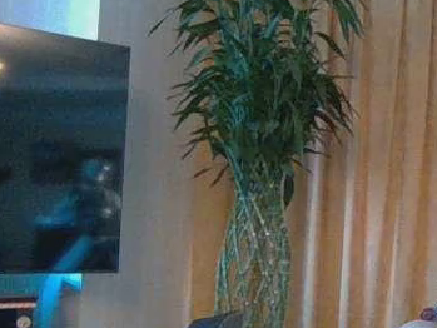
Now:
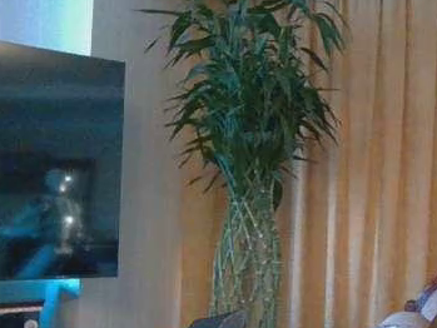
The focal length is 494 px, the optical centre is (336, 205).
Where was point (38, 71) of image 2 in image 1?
[38, 56]
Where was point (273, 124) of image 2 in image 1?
[284, 114]
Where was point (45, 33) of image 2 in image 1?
[54, 16]
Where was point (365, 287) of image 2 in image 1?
[381, 290]
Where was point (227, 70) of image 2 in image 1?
[234, 55]
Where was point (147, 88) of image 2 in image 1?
[158, 75]
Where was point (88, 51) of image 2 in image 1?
[95, 36]
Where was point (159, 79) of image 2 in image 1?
[172, 67]
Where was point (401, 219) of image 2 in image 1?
[422, 219]
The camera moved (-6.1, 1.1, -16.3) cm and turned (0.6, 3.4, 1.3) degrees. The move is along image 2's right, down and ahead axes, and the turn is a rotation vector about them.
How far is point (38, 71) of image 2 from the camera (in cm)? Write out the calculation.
Match in image 1: (38, 56)
Lens distortion: too large to triangulate
Depth by eye: about 197.7 cm
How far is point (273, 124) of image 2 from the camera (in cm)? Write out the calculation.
Match in image 1: (284, 114)
Lens distortion: small
With the camera's turn undone = (284, 114) rotated by (-0.6, -3.4, -1.3) degrees = (252, 120)
Shift in x = 252 - 273 = -21 px
Pixels from centre = 252 - 336 = -84 px
Depth = (focal length * move right - pixels from centre * move ahead) / shift = (494 * (-6.1) - (-84) * (-16.3)) / (-21) = (-3013.4 - 1369.2) / (-21) = -4382.6 / (-21) = 208.7 cm
